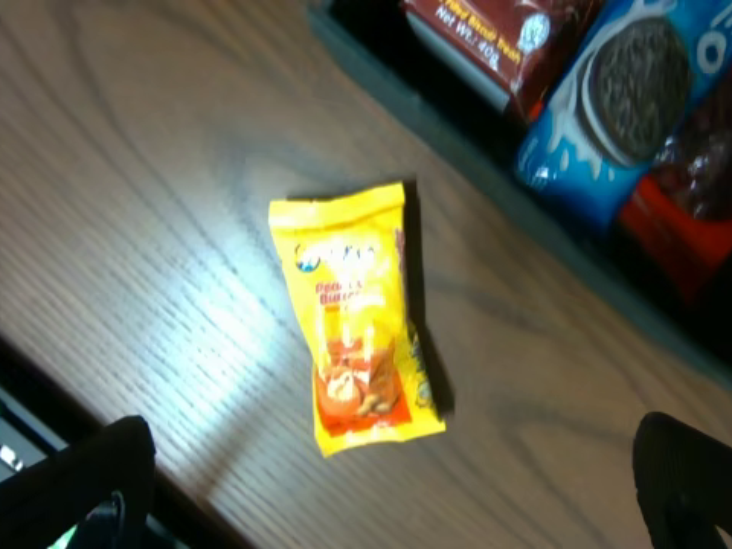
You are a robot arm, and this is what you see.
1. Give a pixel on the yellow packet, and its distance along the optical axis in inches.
x=359, y=319, 9.0 inches
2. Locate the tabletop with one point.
x=133, y=182
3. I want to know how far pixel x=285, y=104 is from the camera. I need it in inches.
9.5
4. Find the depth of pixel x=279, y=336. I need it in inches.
10.2
